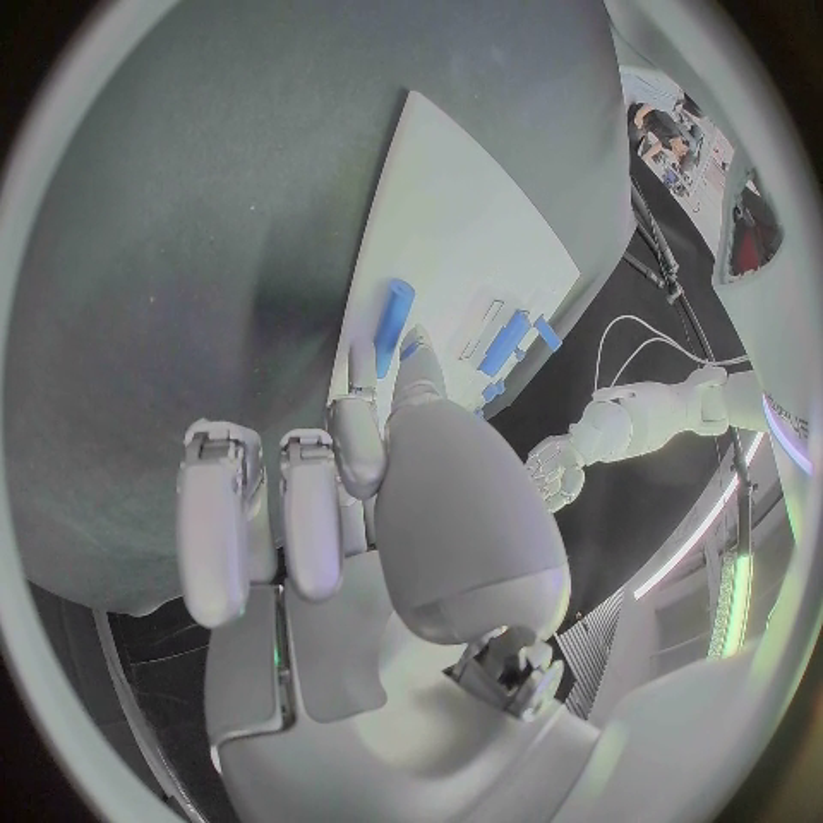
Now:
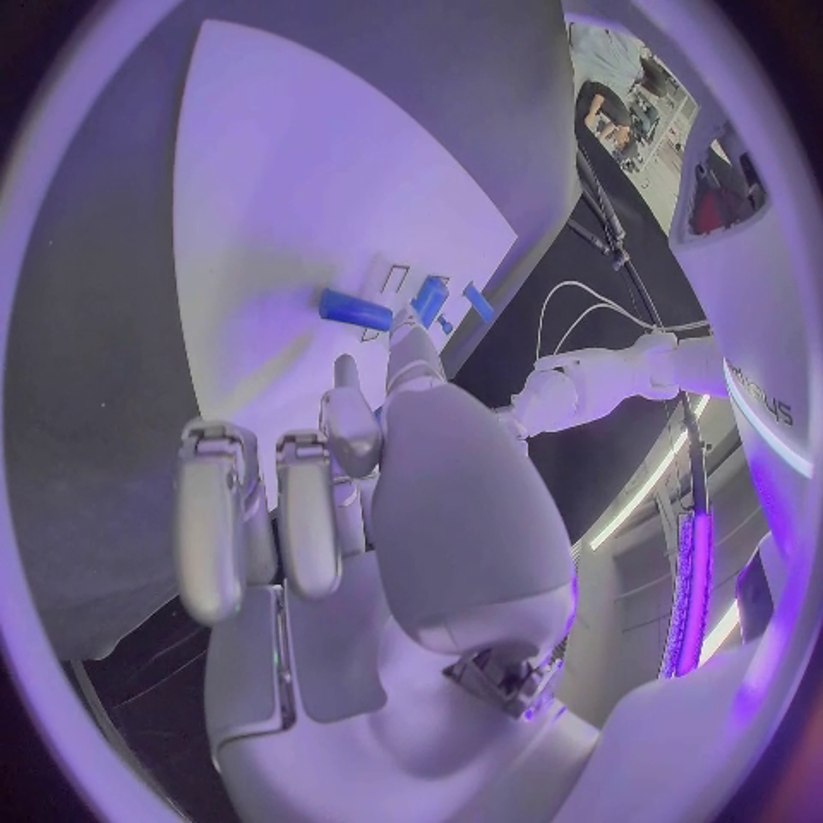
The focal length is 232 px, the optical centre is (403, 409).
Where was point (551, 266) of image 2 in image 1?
[609, 299]
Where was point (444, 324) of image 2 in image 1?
[518, 352]
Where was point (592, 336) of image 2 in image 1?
[648, 370]
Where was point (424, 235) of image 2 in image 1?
[513, 275]
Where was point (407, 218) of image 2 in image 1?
[504, 261]
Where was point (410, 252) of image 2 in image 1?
[502, 288]
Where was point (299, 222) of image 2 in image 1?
[439, 257]
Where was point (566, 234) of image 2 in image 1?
[623, 267]
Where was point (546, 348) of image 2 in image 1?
[603, 380]
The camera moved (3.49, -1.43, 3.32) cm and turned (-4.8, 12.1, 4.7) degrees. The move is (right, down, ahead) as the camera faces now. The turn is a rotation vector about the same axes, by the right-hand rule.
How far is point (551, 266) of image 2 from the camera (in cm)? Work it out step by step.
Match in image 1: (609, 299)
Lens distortion: too large to triangulate
Depth by eye ≈ 60.0 cm
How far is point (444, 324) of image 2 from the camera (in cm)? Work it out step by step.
Match in image 1: (518, 352)
Lens distortion: too large to triangulate
Depth by eye ≈ 27.0 cm
